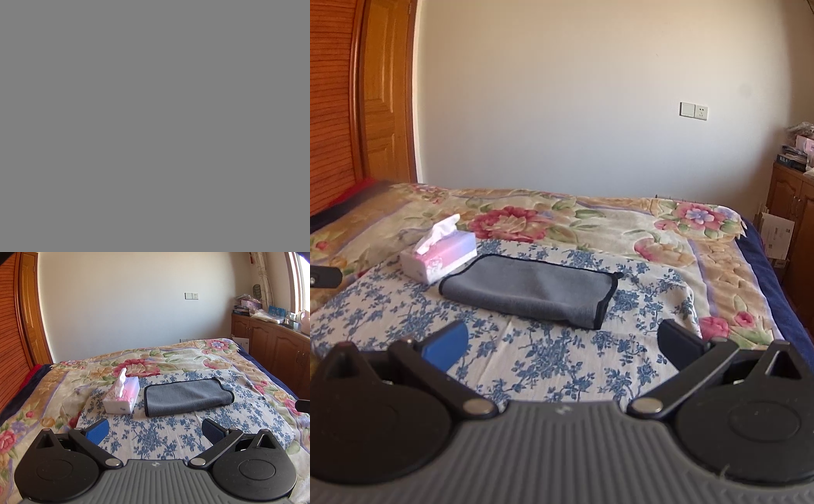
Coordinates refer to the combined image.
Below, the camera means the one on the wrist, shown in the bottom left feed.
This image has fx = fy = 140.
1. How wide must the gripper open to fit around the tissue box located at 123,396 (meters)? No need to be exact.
0.10 m
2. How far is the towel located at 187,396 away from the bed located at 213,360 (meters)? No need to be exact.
0.42 m
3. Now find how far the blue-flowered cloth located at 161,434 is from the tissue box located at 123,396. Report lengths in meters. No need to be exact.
0.16 m
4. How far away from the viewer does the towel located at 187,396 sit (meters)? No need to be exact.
0.48 m
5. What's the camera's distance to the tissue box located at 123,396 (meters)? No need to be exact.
0.43 m
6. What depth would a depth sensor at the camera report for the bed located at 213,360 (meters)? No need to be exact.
0.79 m
